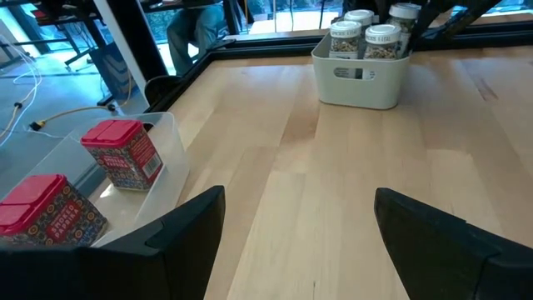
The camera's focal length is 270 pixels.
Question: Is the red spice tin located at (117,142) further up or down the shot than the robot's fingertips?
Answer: Up.

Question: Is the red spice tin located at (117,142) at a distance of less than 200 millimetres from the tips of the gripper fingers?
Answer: No.

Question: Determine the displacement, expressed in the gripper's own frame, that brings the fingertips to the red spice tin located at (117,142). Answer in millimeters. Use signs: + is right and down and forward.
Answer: [-181, 37, 190]

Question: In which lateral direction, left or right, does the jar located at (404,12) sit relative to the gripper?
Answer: right

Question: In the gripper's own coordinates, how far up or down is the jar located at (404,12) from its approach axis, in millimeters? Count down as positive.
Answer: -112

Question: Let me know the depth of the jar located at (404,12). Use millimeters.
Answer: 367

